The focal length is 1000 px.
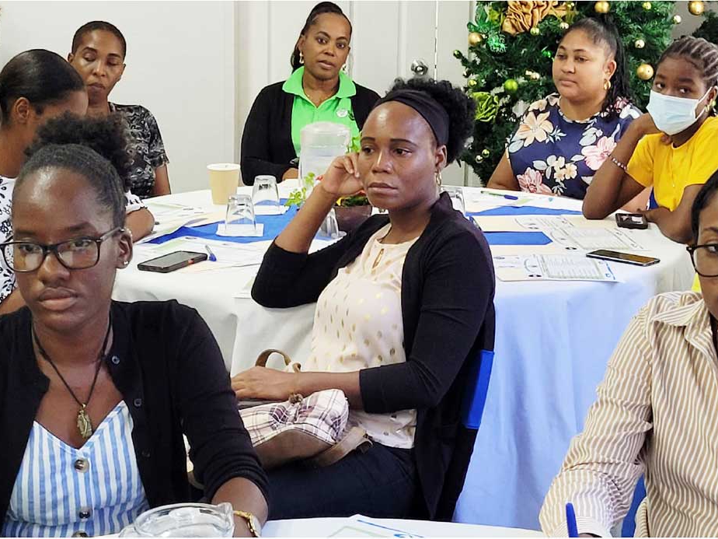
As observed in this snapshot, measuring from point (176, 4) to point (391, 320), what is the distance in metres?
3.88

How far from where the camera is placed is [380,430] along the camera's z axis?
215cm

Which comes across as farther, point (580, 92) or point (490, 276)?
point (580, 92)

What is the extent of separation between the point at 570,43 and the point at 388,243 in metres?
2.21

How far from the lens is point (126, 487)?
1.54 meters

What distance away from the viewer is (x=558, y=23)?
515 cm

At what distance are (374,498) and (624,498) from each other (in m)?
0.61

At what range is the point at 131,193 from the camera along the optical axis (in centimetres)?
391

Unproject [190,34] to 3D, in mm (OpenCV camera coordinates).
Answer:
(-938, -1309, 5630)

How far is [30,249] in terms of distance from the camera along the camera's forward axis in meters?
1.51

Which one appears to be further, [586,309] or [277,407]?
[586,309]

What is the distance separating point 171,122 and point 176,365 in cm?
423

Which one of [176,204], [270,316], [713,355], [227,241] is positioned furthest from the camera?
[176,204]

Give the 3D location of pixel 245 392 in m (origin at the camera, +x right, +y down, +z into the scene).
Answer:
(-0.25, 0.27, 2.18)

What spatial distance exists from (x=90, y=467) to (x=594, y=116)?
3.17m

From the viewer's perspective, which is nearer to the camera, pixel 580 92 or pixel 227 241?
pixel 227 241

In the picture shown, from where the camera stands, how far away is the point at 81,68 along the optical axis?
14.0 ft

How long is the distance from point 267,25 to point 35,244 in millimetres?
4588

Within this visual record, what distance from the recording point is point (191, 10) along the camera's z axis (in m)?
5.60

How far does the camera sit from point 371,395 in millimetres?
2113

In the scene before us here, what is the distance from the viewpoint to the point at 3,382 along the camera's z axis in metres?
1.53

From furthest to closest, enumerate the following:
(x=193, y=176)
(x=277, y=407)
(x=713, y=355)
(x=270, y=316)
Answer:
(x=193, y=176), (x=270, y=316), (x=277, y=407), (x=713, y=355)

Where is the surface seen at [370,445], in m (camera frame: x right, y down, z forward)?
(0.02, 0.37, 2.10)
